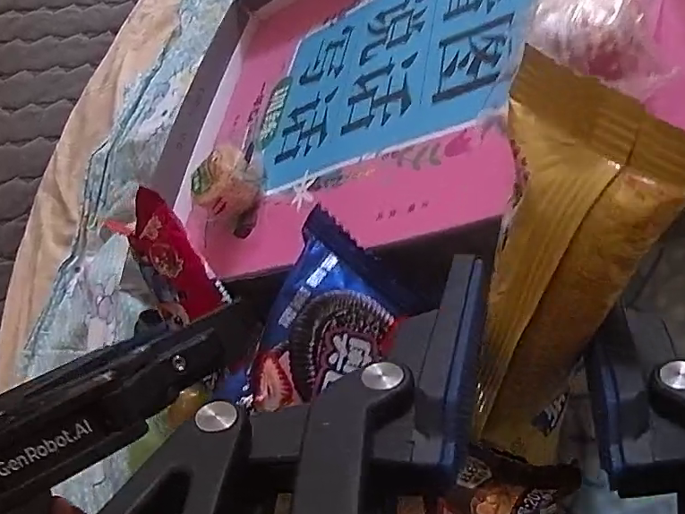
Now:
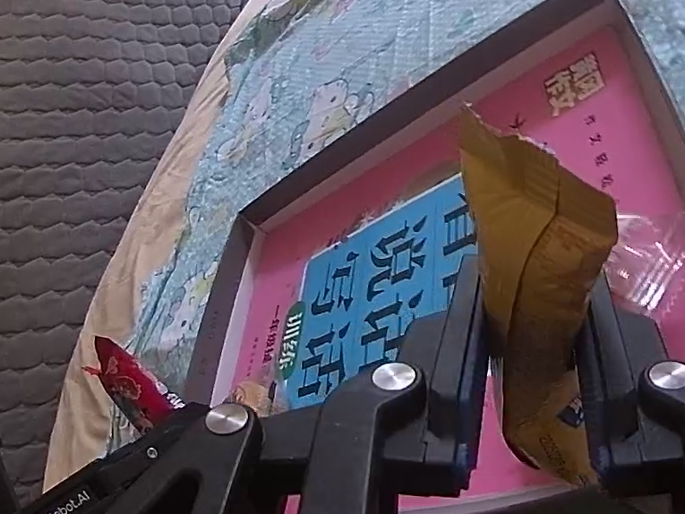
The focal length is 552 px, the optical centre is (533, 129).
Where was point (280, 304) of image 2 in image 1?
[267, 80]
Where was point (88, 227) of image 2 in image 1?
[76, 40]
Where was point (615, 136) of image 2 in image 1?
out of view
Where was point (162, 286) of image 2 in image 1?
[145, 84]
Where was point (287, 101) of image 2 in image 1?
out of view
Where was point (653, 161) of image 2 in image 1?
out of view
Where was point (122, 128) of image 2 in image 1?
out of view
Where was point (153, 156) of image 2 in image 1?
out of view
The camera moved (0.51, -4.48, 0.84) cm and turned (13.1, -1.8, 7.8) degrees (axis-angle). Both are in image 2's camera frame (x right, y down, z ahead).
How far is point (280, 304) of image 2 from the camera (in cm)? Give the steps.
Match in image 1: (267, 80)
Lens distortion: too large to triangulate
Estimated depth ≈ 30.4 cm
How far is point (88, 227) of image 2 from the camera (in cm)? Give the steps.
Match in image 1: (76, 40)
Lens distortion: too large to triangulate
Estimated depth ≈ 58.7 cm
